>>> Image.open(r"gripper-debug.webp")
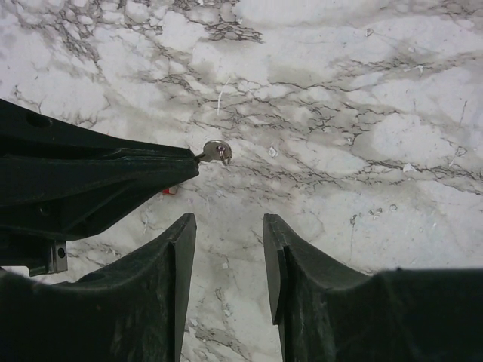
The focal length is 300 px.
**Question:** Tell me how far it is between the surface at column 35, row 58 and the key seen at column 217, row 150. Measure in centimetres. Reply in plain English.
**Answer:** Estimated: 37.4 centimetres.

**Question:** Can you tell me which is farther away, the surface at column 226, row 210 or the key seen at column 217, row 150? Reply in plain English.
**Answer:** The surface at column 226, row 210 is further.

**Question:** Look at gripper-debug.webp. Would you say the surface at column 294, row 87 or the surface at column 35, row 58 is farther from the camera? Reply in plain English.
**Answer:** The surface at column 35, row 58, it's more distant.

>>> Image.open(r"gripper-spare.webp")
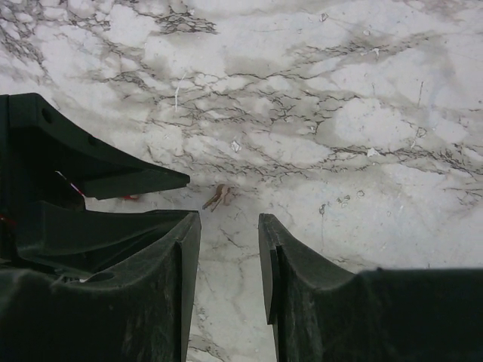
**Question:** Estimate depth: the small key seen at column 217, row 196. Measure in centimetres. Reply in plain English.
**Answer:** 28.5 centimetres, roughly.

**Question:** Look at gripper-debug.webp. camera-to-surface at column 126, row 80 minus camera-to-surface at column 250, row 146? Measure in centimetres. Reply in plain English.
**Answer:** The gap is 4.8 centimetres.

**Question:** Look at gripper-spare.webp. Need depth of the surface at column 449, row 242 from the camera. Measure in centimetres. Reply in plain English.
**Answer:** 24.3 centimetres.

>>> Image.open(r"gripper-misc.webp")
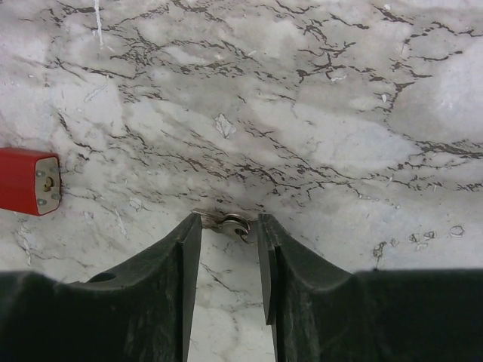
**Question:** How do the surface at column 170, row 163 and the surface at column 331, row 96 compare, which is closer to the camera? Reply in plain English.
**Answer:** The surface at column 331, row 96 is closer to the camera.

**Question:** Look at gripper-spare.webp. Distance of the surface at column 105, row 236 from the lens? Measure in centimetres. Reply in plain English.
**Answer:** Approximately 15.6 centimetres.

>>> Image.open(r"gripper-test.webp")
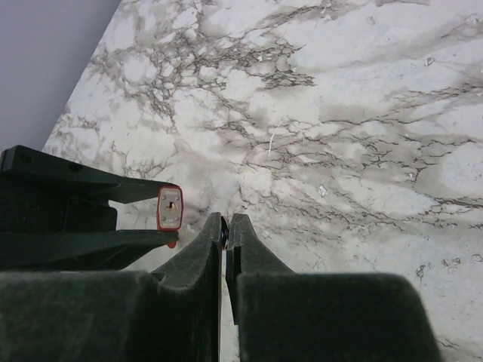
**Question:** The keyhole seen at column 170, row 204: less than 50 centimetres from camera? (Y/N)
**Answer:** Y

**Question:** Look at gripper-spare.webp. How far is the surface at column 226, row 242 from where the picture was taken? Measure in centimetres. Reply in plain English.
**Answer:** 28.2 centimetres from the camera.

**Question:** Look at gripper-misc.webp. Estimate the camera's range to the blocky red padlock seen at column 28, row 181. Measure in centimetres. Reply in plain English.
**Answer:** 15.3 centimetres, roughly.

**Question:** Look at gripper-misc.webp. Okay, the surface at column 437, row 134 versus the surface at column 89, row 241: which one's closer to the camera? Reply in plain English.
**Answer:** Going with the surface at column 437, row 134.

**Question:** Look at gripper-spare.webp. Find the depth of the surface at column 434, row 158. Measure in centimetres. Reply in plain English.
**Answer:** Approximately 24.9 centimetres.

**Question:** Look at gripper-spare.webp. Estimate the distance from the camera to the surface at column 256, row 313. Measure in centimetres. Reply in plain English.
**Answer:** It's about 27.2 centimetres away.

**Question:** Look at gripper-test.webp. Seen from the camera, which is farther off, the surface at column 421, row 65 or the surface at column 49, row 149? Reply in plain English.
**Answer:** The surface at column 49, row 149, I'd say.

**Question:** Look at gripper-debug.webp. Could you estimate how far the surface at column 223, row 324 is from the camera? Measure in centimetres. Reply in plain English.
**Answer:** The camera is 29.4 centimetres from the surface at column 223, row 324.

